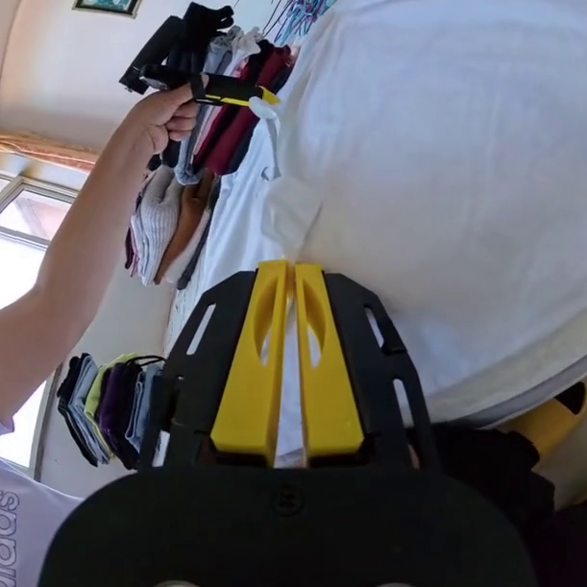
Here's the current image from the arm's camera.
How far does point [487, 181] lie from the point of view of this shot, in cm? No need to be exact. 9 cm.
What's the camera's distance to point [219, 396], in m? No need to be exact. 0.07 m.
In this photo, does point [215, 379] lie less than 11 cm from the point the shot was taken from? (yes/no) Yes.
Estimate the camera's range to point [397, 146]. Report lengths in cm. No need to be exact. 14 cm.
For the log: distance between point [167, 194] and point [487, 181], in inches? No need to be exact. 33 in.
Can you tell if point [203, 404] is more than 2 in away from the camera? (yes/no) Yes.
